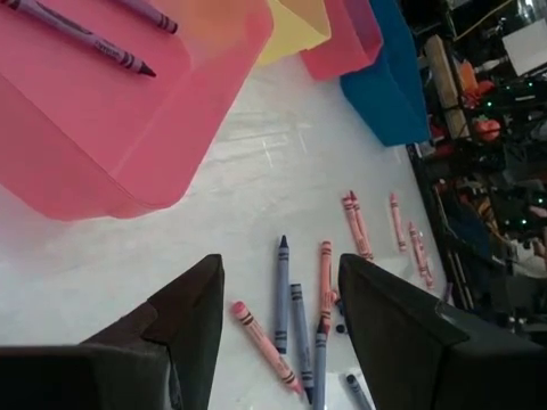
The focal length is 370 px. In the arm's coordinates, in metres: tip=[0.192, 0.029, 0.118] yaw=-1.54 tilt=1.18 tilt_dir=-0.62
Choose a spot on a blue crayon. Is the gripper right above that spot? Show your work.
Blue crayon: at (298, 303)
Where the gripper would land: (71, 314)
Offset right in the image ≈ 0.177 m
Offset up in the image ≈ 0.036 m
Image right, in the arm's axes = (cos(yaw), sin(yaw)) = (cos(-1.54), sin(-1.54)) = (0.031, -1.000)
Image up, in the arm's axes = (-sin(yaw), cos(yaw)) = (1.000, 0.031)
Move = offset right × image right + offset up × image up = 0.177 × (0.031, -1.000) + 0.036 × (1.000, 0.031) = (0.041, -0.176) m
Target = tip + move = (0.192, 0.029) + (0.041, -0.176) = (0.233, -0.147) m
Length of the move = √(0.041² + (-0.176)²) = 0.181 m
Lined up (within 0.02 m)? 0.181 ≥ 0.02, so no
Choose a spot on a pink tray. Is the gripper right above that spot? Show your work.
Pink tray: at (88, 134)
Where the gripper would land: (71, 314)
Offset right in the image ≈ -0.015 m (as if seen from straight overhead; perspective puts the point's pixel right of the landing spot)
Offset up in the image ≈ 0.089 m
Image right, in the arm's axes = (cos(yaw), sin(yaw)) = (cos(-1.54), sin(-1.54)) = (0.031, -1.000)
Image up, in the arm's axes = (-sin(yaw), cos(yaw)) = (1.000, 0.031)
Move = offset right × image right + offset up × image up = -0.015 × (0.031, -1.000) + 0.089 × (1.000, 0.031) = (0.089, 0.018) m
Target = tip + move = (0.192, 0.029) + (0.089, 0.018) = (0.281, 0.047) m
Length of the move = √(0.089² + 0.018²) = 0.091 m
Lined up (within 0.02 m)? 0.091 ≥ 0.02, so no
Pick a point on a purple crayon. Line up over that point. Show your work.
Purple crayon: at (63, 24)
Where the gripper would land: (71, 314)
Offset right in the image ≈ -0.046 m
Offset up in the image ≈ 0.134 m
Image right, in the arm's axes = (cos(yaw), sin(yaw)) = (cos(-1.54), sin(-1.54)) = (0.031, -1.000)
Image up, in the arm's axes = (-sin(yaw), cos(yaw)) = (1.000, 0.031)
Move = offset right × image right + offset up × image up = -0.046 × (0.031, -1.000) + 0.134 × (1.000, 0.031) = (0.133, 0.050) m
Target = tip + move = (0.192, 0.029) + (0.133, 0.050) = (0.325, 0.079) m
Length of the move = √(0.133² + 0.050²) = 0.142 m
Lined up before the move (within 0.02 m)? 0.142 ≥ 0.02, so no
